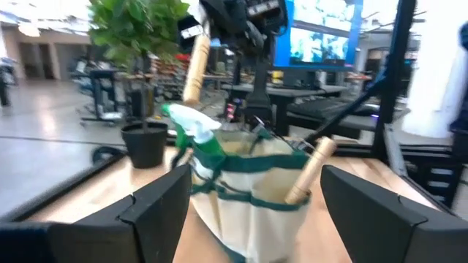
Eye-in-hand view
* **fingertip-to-wooden tool handle near x=324, y=150 distance:** 16.6 cm.
* **TCP aim correction toward the light wooden handle near x=199, y=59:** Left 5.4 cm, up 4.3 cm.
* **fingertips to the light wooden handle near x=199, y=59 along approach axis:** 19.4 cm.
